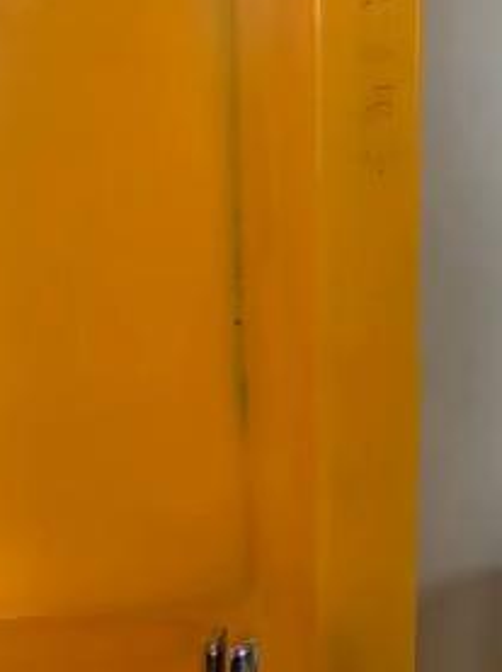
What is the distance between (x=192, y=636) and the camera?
0.210 meters

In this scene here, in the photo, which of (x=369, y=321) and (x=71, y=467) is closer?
(x=369, y=321)

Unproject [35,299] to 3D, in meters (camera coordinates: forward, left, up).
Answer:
(0.201, 0.045, 0.007)

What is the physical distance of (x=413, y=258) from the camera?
13.9cm

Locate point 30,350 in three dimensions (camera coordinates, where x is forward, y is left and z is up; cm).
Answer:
(20.3, 4.7, -0.3)

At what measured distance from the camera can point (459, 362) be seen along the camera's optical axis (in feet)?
0.712

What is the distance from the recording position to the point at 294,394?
0.156 metres

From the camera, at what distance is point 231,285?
0.673 ft

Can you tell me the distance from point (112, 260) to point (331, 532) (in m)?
0.082

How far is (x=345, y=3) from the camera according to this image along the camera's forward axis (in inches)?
5.19

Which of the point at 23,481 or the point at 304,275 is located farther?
the point at 23,481

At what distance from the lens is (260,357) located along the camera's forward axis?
201mm

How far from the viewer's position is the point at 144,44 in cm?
19.3

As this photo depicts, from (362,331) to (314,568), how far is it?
0.039m

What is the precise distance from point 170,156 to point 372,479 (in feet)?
0.280

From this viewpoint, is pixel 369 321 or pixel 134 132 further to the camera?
pixel 134 132

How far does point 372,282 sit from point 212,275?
70 millimetres

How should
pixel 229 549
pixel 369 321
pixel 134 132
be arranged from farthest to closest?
1. pixel 229 549
2. pixel 134 132
3. pixel 369 321

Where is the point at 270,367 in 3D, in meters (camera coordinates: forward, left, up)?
(0.186, -0.004, -0.007)

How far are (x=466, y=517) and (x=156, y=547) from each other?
74 mm

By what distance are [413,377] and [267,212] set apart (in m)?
0.047

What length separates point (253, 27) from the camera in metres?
0.188

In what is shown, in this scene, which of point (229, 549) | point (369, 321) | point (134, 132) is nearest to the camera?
point (369, 321)
